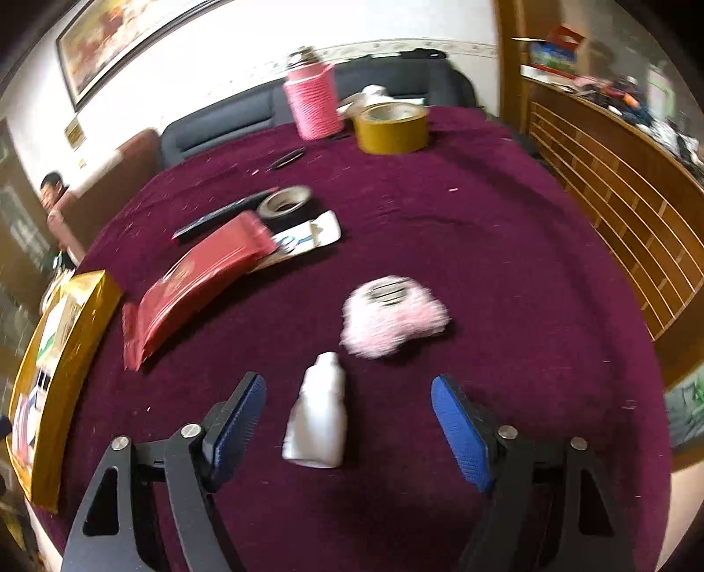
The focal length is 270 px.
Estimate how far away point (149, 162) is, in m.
1.237
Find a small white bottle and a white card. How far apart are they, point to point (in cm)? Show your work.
Small white bottle: pixel (317, 416), depth ≈ 12.4 cm
White card: pixel (307, 236), depth ≈ 21.3 cm
Offset across the image ≈ 11.2 cm
Depth offset = 21.3 - 12.4 = 8.9 cm
Total distance = sqrt(offset across the image^2 + depth offset^2) = sqrt(11.2^2 + 8.9^2) = 14.3 cm
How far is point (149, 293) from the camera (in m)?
0.209
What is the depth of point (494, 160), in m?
0.269
